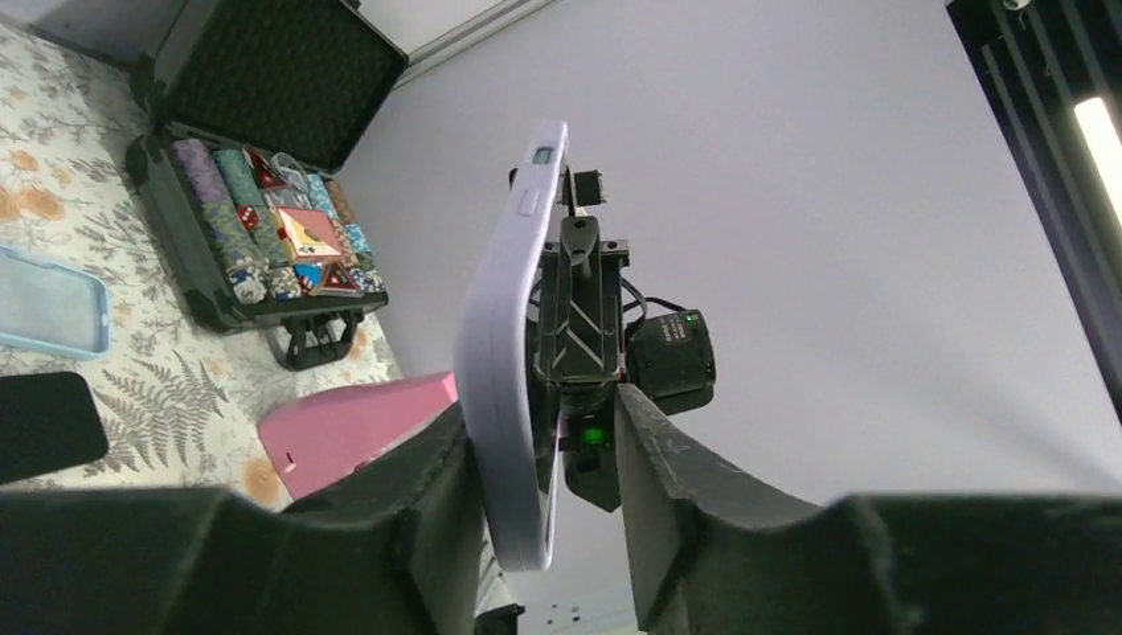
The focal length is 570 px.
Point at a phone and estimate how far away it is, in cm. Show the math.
Position in the image: (52, 433)
Endpoints: (47, 373), (55, 472)
Size in pixels = √((55 − 47)² + (472 − 373)²) = 99 px
Physical size ≈ 7.2 cm
Distance = focal length × physical size ÷ size in pixels = 570 × 7.2 ÷ 99 = 41.5 cm
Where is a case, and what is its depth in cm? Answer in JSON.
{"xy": [270, 73], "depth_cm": 63.3}
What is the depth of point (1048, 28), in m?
2.08
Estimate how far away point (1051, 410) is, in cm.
78.8
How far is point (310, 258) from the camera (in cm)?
67.0
